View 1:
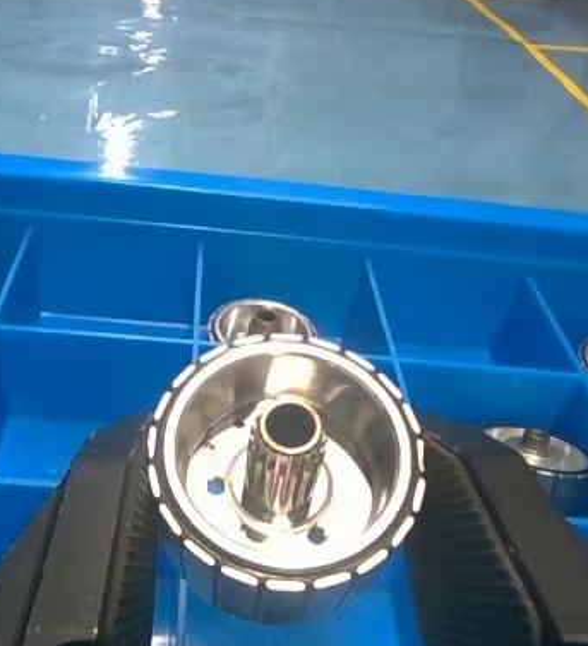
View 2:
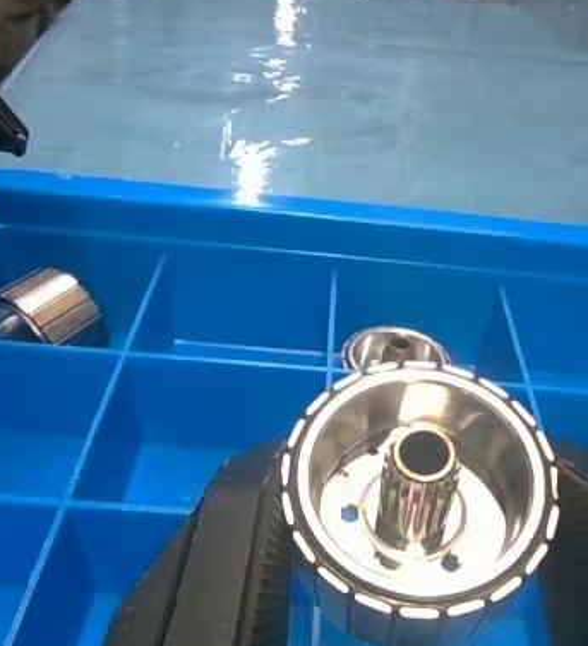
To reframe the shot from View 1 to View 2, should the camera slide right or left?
left
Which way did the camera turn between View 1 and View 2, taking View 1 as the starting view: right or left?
left
